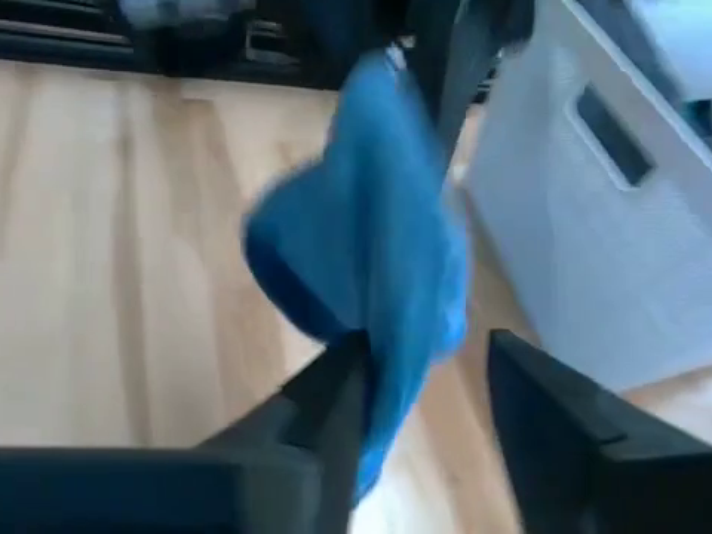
more distant: the spot at pixel (426, 242) or the spot at pixel (456, 24): the spot at pixel (456, 24)
nearest to cam (the spot at pixel (114, 79)|the spot at pixel (699, 355)): the spot at pixel (699, 355)
distance camera to the spot at pixel (700, 68): 48.4 cm
the spot at pixel (632, 309) distance to camera: 31.6 cm
estimated 3D distance, the spot at pixel (700, 68) to the spot at pixel (699, 355): 37.1 cm
distance from camera to the spot at pixel (153, 104): 45.0 cm
real distance the spot at pixel (426, 242) to the spot at pixel (153, 104): 43.4 cm
straight-line distance the spot at pixel (632, 309) to the spot at pixel (456, 24): 27.4 cm
